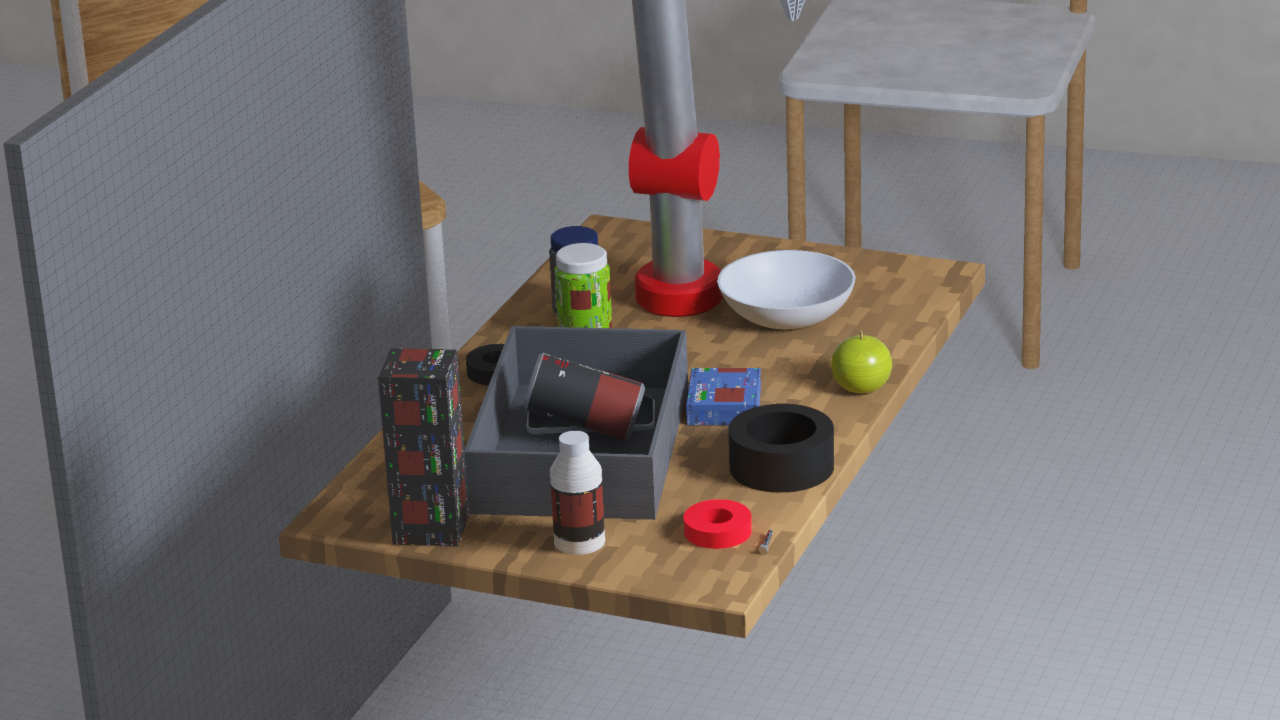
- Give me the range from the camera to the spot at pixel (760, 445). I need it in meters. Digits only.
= 3.29
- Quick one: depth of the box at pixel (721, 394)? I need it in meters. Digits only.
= 3.45
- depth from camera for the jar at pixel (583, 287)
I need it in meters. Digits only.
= 3.58
